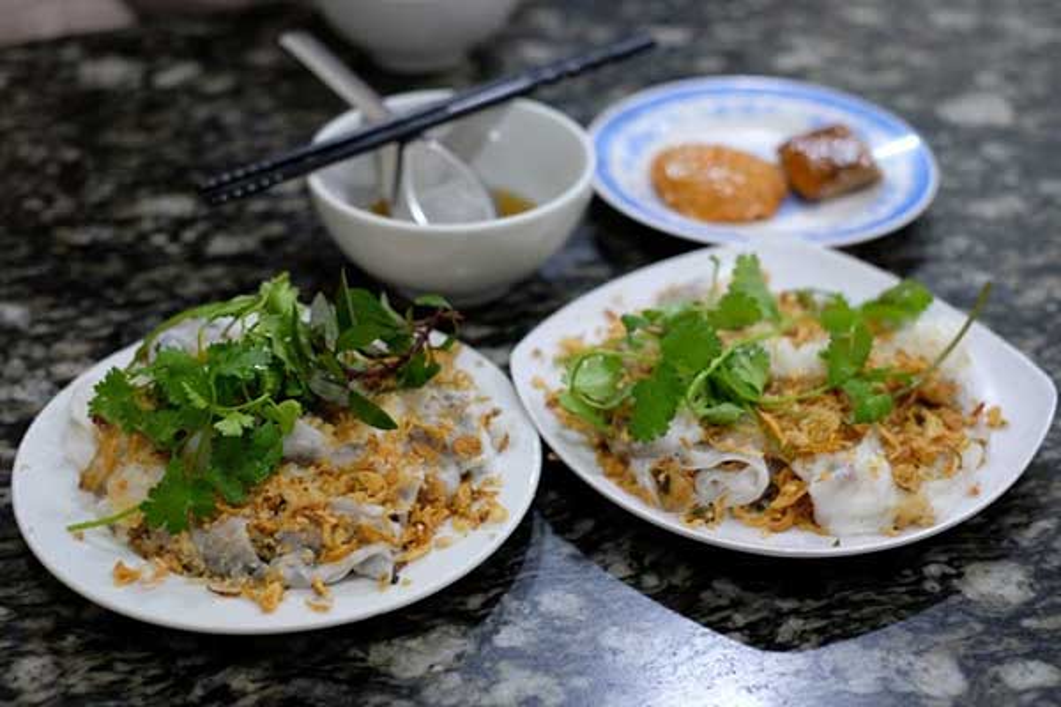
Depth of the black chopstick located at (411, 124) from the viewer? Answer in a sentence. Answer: The black chopstick located at (411, 124) has a depth from the camera of 90.9 cm.
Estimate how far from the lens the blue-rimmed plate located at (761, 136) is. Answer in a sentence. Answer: The range from the camera to the blue-rimmed plate located at (761, 136) is 106.2 cm.
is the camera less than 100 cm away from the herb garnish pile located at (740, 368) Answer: Yes.
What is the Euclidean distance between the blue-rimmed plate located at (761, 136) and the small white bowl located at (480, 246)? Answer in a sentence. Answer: Going straight from the blue-rimmed plate located at (761, 136) to the small white bowl located at (480, 246) covers 24.9 cm.
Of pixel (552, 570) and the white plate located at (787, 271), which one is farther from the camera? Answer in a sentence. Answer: In terms of distance to the camera, between the white plate located at (787, 271) and pixel (552, 570) the larger belongs to the white plate located at (787, 271).
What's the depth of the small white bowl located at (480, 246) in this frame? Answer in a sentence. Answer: The small white bowl located at (480, 246) is at a depth of 86.7 cm.
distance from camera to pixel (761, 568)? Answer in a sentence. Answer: The depth of pixel (761, 568) is 77.5 cm.
